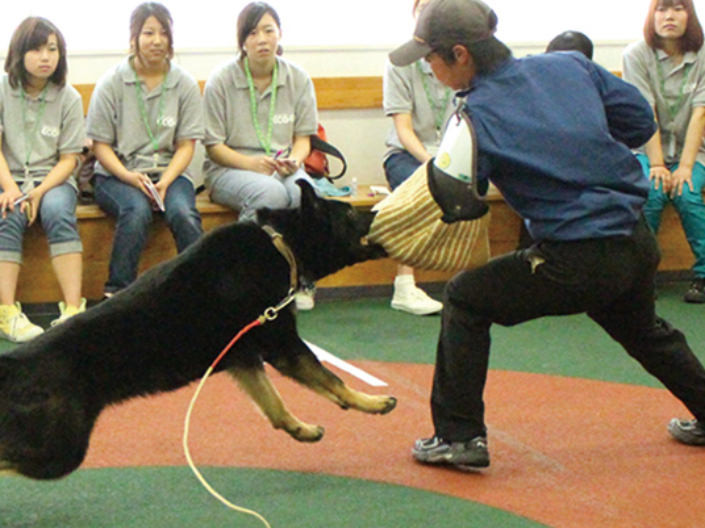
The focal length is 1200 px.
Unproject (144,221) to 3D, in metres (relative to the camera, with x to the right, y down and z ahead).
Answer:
(-1.15, -0.24, 6.58)

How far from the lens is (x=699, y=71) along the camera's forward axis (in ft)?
25.0

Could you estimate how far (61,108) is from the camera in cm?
670

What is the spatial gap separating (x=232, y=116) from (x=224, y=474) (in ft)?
11.4

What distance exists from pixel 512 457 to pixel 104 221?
11.1 ft

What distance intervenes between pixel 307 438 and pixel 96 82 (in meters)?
4.19

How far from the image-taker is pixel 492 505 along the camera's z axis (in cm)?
384

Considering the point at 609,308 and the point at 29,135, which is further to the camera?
the point at 29,135

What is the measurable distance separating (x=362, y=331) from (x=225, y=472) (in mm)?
2345

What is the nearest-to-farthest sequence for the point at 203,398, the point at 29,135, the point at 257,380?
the point at 257,380
the point at 203,398
the point at 29,135

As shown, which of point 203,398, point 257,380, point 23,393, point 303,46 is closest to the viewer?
point 23,393

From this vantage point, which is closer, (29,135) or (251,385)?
(251,385)

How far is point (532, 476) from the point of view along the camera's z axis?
13.5 ft

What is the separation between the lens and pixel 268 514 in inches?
148

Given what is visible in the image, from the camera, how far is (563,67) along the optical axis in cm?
389

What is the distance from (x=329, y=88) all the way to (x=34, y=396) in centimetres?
504

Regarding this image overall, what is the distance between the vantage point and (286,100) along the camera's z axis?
7.24 metres

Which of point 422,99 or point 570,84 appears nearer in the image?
point 570,84

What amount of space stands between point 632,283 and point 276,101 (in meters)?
3.65

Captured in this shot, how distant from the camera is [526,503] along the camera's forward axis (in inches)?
152

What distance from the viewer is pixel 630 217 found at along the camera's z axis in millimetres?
3954

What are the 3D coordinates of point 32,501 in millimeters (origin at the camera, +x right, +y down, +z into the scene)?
(-1034, 766, 3854)

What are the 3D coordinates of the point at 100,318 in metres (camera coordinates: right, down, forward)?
(-0.76, 0.16, 3.59)
